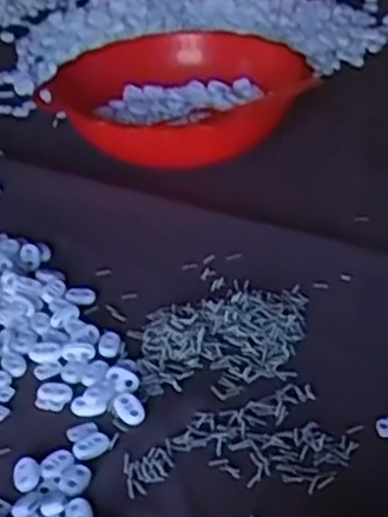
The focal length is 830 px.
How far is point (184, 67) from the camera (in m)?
0.771
